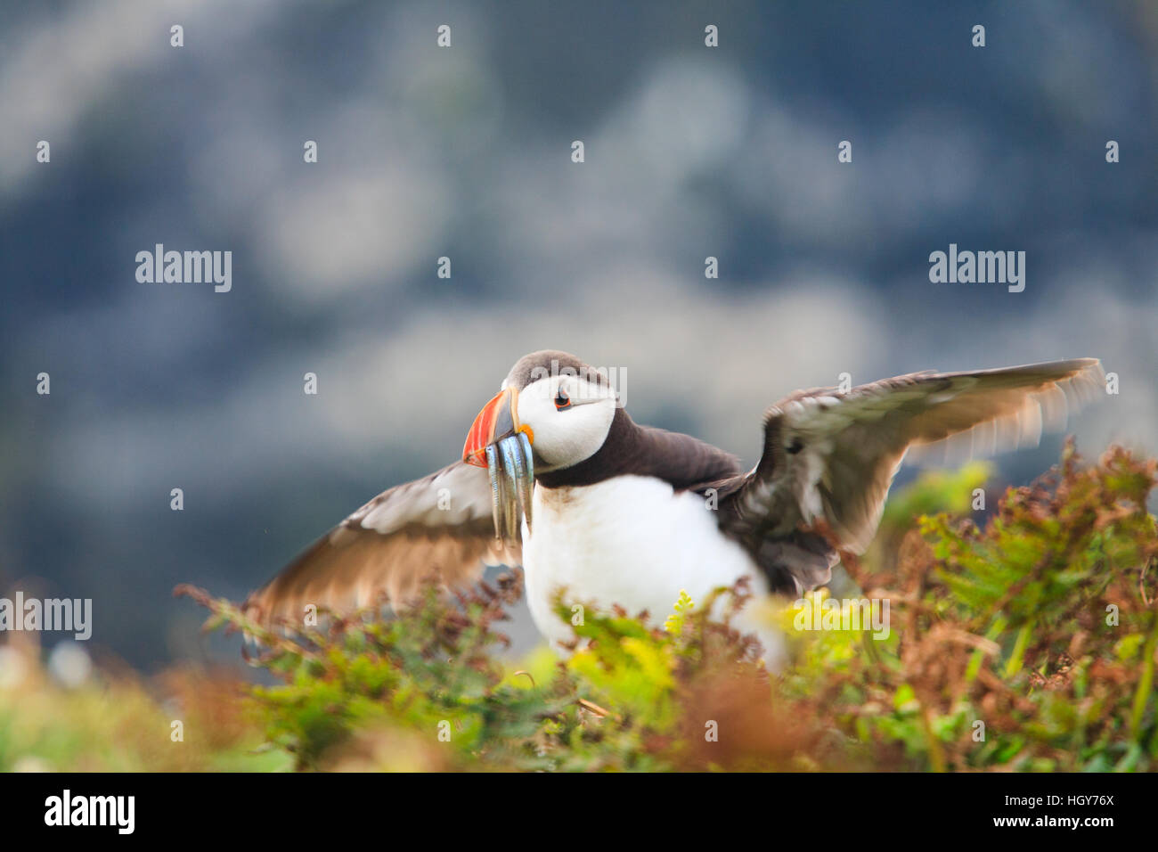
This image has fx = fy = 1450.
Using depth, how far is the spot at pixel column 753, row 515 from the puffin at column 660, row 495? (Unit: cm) approximately 5.2 centimetres
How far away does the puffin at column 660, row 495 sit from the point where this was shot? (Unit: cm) approximately 80.2 centimetres
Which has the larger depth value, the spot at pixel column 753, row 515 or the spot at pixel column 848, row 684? the spot at pixel column 753, row 515
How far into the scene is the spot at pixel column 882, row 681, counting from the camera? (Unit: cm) approximately 50.2 centimetres
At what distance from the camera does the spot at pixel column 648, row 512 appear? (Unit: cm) approximately 79.3 centimetres
